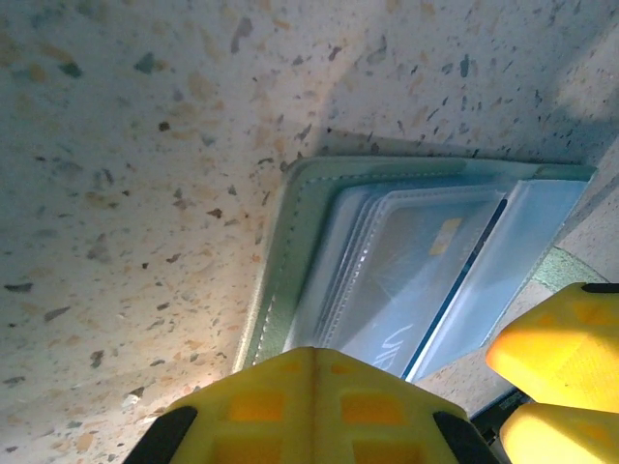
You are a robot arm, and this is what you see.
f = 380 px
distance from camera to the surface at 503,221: 12cm
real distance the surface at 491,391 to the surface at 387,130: 34cm
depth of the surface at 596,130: 15cm
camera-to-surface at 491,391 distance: 34cm
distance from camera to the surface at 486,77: 9cm
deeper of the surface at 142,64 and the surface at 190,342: the surface at 190,342
